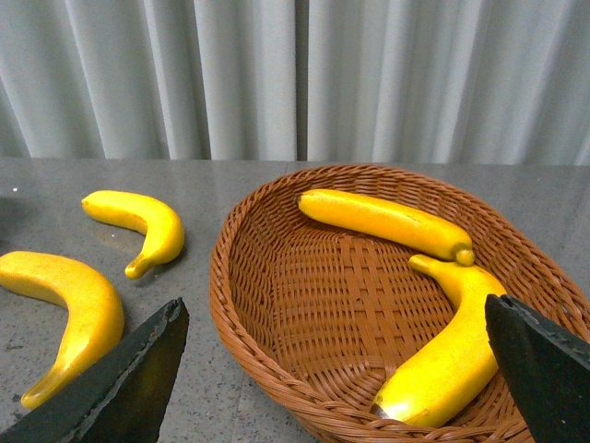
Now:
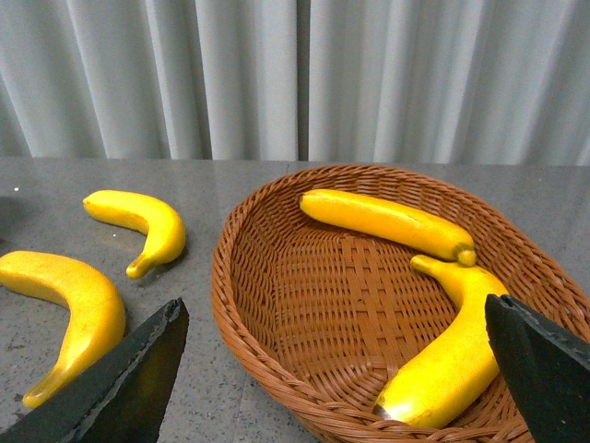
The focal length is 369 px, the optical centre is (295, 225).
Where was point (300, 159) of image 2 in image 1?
[298, 159]
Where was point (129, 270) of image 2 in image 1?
[128, 271]
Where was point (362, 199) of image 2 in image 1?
[361, 199]
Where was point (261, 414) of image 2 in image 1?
[259, 414]
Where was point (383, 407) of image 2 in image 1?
[381, 406]
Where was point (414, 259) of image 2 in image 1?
[412, 259]
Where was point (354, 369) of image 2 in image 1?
[352, 369]
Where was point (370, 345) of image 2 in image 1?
[368, 345]
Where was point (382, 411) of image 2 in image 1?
[379, 410]
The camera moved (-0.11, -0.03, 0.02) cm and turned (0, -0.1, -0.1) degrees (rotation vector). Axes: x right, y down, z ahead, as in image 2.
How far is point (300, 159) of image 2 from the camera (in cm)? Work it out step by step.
Same point in image 1: (298, 159)
Lens distortion: small
With the camera's turn undone = (298, 159) rotated by (0, 0.1, 0.1) degrees = (299, 159)
Shift in x = 299 - 300 = -1 px, too small to triangulate
Depth by eye ~ 66.5 cm
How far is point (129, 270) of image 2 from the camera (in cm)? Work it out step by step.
Same point in image 1: (128, 271)
Lens distortion: small
With the camera's turn undone = (128, 271) rotated by (0, 0.1, 0.1) degrees = (129, 271)
Shift in y = 271 - 270 = 1 px, too small to triangulate
Depth by eye ~ 33.5 cm
